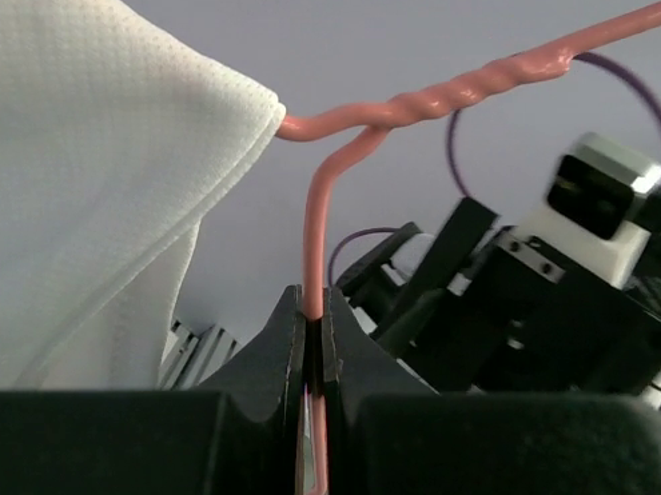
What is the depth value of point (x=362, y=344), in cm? 10.0 centimeters.
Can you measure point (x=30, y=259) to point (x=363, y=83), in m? Looks like 0.598 meters.
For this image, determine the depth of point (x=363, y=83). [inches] 27.0 inches, roughly.
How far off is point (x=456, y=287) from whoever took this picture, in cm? Depth: 28.4 centimeters.
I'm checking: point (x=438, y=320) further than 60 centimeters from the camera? no
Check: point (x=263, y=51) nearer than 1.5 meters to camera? yes
